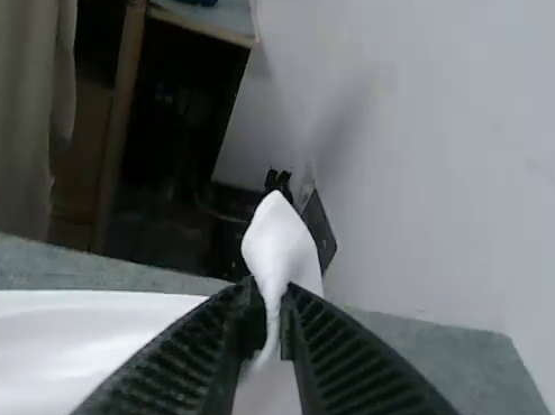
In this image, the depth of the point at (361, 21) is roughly 114.9 cm.
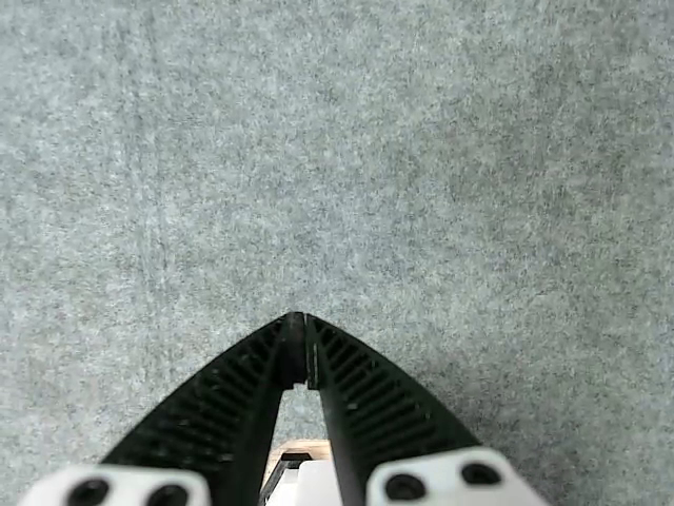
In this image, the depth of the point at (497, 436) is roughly 23.9 cm.
